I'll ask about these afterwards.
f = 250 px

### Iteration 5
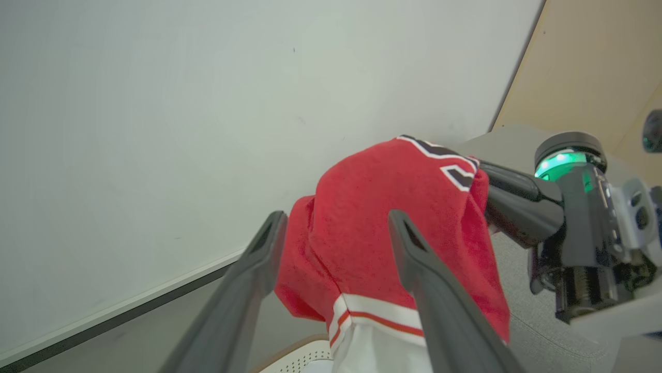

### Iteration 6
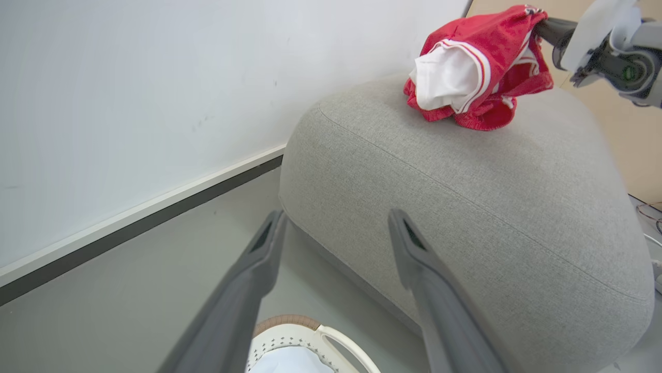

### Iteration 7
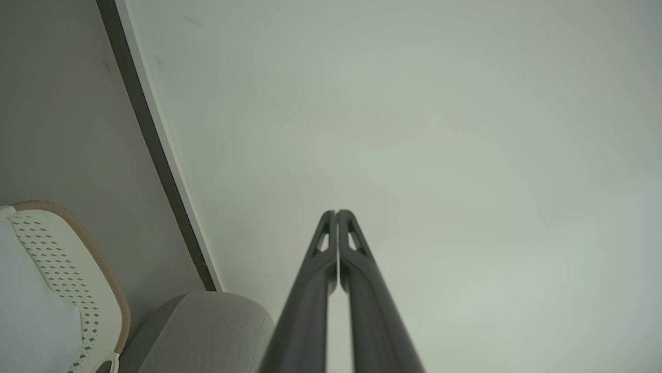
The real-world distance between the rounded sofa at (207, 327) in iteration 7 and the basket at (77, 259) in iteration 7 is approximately 320 millimeters.
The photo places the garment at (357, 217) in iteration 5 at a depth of 161 millimeters.
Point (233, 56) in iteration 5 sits 510 millimeters from the camera.
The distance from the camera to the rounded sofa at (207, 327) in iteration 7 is 587 millimeters.
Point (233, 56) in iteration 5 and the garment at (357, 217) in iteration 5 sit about 509 millimeters from each other.
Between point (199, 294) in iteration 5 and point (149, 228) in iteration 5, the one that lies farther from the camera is point (199, 294) in iteration 5.
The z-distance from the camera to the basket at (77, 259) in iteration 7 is 368 millimeters.
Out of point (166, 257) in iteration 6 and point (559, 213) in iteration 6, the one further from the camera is point (166, 257) in iteration 6.
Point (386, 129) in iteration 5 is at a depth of 965 millimeters.
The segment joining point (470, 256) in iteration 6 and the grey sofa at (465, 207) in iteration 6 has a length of 61 millimeters.
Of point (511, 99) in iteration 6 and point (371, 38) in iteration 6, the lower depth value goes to point (511, 99) in iteration 6.
